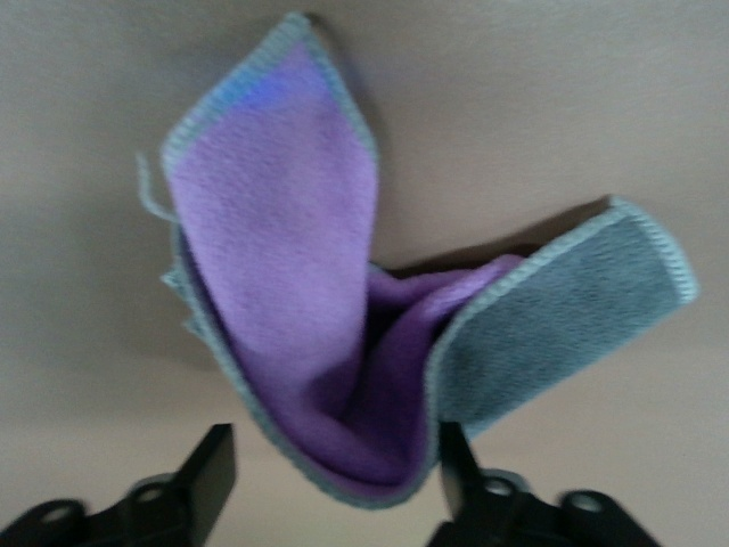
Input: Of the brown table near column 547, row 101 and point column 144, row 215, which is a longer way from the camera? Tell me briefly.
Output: Point column 144, row 215 is further away.
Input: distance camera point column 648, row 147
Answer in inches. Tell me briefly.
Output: Maybe 5.2 inches.
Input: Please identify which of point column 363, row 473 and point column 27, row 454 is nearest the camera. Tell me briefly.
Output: Point column 363, row 473 is nearer.
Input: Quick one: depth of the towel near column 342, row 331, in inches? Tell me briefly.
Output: 5.6 inches or so.
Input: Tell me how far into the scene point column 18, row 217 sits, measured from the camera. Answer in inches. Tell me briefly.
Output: 6.0 inches or so.
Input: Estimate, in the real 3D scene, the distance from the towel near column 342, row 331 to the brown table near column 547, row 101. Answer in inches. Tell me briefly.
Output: I'd say 3.6 inches.
